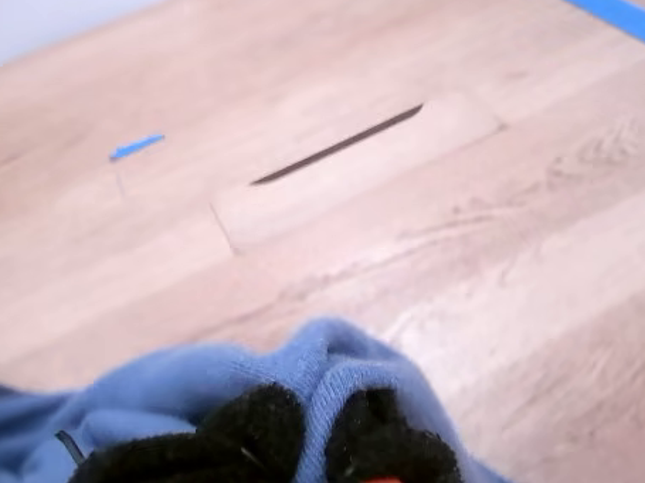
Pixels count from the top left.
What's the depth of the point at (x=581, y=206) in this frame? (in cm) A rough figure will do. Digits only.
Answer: 44
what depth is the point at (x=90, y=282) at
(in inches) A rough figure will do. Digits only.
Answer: 19
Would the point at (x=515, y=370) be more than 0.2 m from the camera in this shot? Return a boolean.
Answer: True
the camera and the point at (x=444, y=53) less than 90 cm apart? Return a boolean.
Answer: True
